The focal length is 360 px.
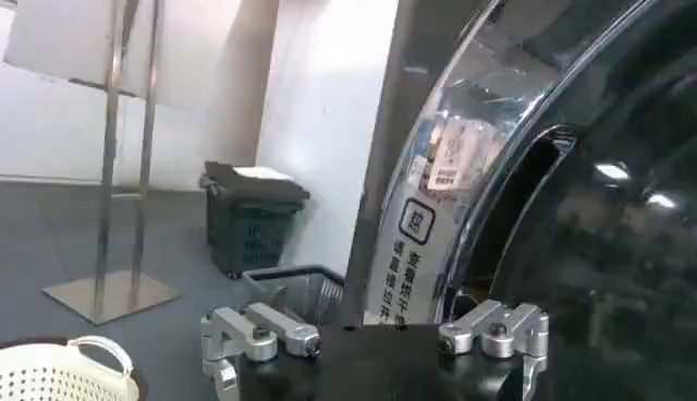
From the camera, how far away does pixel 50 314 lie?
3.498 ft

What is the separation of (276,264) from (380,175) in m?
1.425

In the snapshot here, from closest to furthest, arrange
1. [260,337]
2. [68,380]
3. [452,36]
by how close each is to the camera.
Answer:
[260,337], [452,36], [68,380]

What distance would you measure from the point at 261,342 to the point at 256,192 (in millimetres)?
1467

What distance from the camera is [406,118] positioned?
0.298m

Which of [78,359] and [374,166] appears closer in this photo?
[374,166]

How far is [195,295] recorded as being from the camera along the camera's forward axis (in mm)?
1375

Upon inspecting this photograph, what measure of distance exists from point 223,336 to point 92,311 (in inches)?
48.75

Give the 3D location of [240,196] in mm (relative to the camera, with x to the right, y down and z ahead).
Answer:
(-470, -45, 1504)

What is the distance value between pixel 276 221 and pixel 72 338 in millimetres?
827

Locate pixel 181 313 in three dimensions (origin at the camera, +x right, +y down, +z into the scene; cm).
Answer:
(-58.8, 36.2, 123.0)

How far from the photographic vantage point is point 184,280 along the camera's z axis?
1.483 metres

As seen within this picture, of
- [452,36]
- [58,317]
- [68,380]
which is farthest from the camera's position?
[58,317]

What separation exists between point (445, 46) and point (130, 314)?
4.157 feet

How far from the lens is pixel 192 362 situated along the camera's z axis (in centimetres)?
99.2

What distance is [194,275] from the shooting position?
1.552 metres

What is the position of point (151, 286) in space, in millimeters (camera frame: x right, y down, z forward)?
(-753, 294, 1343)

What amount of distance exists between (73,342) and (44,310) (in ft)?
2.136

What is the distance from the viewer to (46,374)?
605mm

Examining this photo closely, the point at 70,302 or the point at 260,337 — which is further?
the point at 70,302

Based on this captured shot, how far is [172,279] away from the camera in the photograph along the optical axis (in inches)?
57.95

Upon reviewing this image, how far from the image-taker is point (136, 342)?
3.348ft
